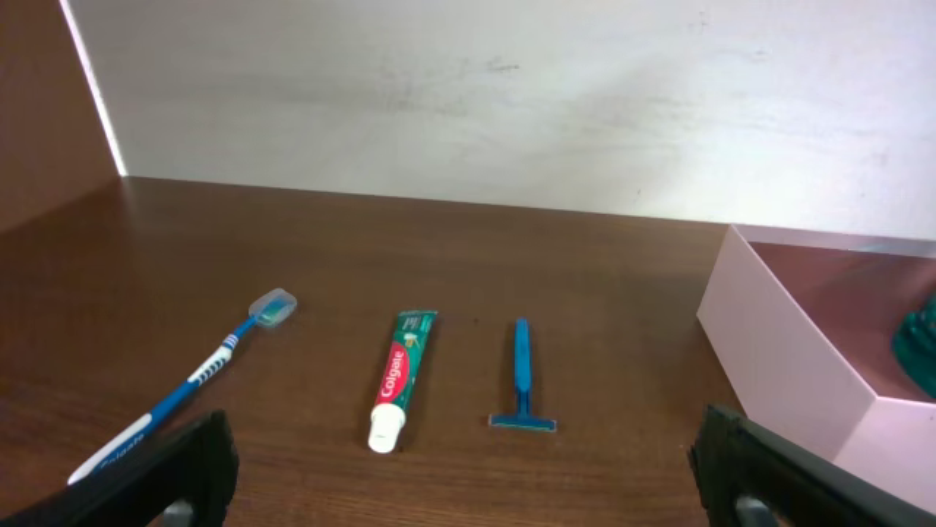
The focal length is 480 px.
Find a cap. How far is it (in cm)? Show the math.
Location: (388, 417)
Edge pixels: (383, 453), (389, 404)
Span in the image = sqrt((389 - 383)^2 + (453 - 404)^2) = 49 px
Real span: about 2.8 cm
Distance = focal length * real span / span in the image = 480 * 2.8 / 49 = 27.4 cm
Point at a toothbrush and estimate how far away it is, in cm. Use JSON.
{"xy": [274, 306], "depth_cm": 39.1}
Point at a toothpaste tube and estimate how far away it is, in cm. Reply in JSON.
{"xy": [414, 321], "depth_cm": 38.0}
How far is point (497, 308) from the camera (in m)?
0.425
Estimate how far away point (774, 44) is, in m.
0.501
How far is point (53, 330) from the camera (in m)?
0.370
